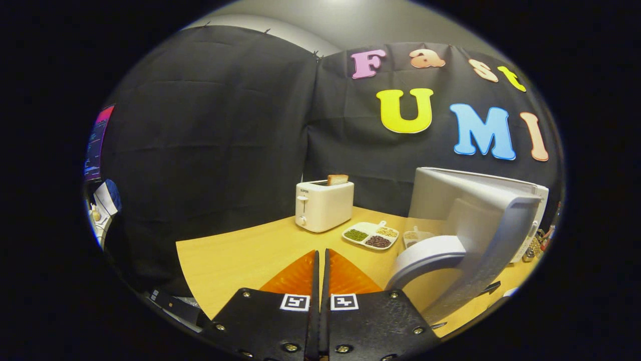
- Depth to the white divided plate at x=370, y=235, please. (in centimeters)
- 43.8 cm.
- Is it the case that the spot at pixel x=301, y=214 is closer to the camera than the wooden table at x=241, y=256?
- No.
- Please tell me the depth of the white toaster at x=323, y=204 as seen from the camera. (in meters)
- 0.457 m.
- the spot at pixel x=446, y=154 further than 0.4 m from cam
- Yes.
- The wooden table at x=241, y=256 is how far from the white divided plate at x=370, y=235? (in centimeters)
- 35.3 cm.
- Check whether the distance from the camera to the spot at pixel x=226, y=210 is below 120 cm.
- Yes.
